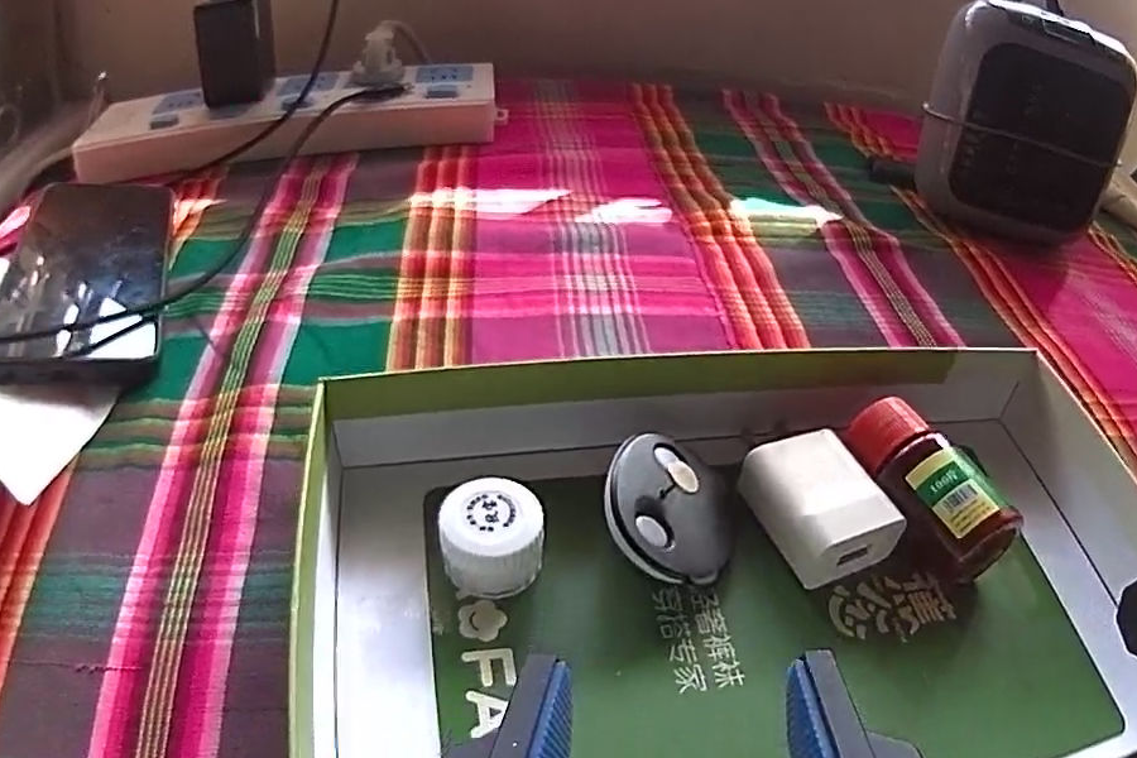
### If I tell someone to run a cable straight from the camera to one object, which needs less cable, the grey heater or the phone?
the phone

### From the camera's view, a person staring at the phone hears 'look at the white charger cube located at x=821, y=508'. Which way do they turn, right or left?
right

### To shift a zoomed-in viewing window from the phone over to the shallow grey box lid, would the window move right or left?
right

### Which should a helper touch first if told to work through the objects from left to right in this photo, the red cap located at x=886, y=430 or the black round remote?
the black round remote

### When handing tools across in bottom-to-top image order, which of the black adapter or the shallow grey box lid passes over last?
the black adapter

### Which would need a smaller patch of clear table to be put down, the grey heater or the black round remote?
the black round remote

